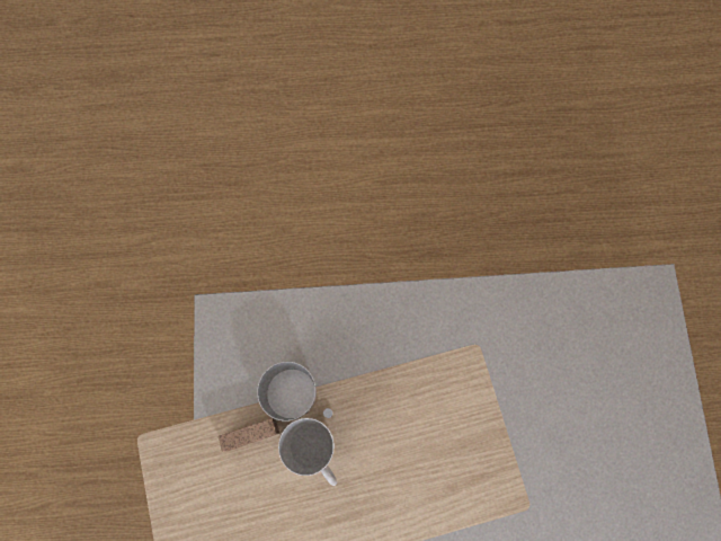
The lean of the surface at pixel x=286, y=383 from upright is 90°.
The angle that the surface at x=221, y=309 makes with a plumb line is 90°.
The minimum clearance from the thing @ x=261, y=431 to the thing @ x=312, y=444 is 1.7 cm.
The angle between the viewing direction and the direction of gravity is 15°.
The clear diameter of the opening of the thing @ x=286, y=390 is 9.4 cm.
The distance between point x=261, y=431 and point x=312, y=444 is 9.6 cm.
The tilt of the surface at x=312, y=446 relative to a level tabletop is 0°.
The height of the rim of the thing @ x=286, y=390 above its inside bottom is 7.5 cm.
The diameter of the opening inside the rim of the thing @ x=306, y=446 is 8.5 cm.
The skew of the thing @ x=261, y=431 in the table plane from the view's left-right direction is 18°.
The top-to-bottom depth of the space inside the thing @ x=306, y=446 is 10.3 cm.
